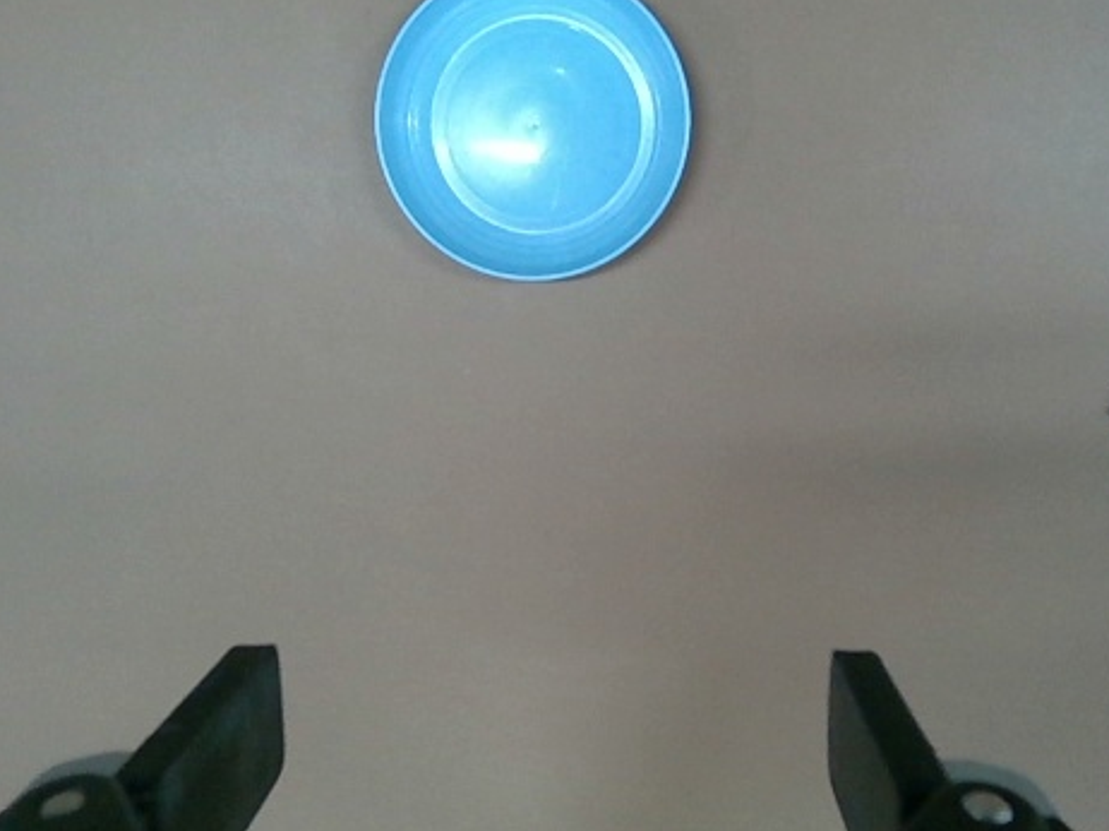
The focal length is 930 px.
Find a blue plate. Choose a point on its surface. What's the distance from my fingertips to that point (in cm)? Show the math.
Where the fingertips would meet: at (554, 703), depth: about 16.4 cm
Blue plate: at (534, 99), depth: about 60.3 cm
Forward = object depth - fingertip depth = 60.3 - 16.4 = 43.9 cm
Right of the fingertips: about -4.1 cm
Down from the fingertips: about -22.5 cm
Distance = sqrt(forward^2 + right^2 + down^2) = sqrt(43.9^2 + (-4.1)^2 + (-22.5)^2) = 49.5 cm
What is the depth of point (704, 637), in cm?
64.9
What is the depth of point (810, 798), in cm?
66.2
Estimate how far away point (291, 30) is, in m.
0.606
